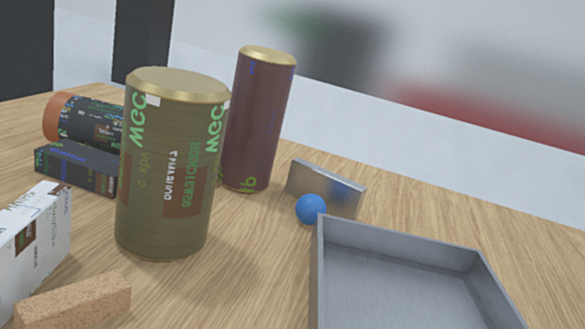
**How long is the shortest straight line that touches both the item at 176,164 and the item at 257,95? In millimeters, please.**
70

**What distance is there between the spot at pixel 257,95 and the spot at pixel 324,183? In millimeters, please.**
106

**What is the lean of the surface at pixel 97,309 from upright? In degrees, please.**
0

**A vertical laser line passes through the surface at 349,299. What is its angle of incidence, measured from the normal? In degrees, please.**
0

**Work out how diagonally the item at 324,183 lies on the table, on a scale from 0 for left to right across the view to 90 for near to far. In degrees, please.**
31

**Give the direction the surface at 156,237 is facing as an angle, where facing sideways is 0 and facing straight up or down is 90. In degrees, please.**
0

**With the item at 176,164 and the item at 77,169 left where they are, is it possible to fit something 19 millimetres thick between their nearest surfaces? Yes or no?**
Yes

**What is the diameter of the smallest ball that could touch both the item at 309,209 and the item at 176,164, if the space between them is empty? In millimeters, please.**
85

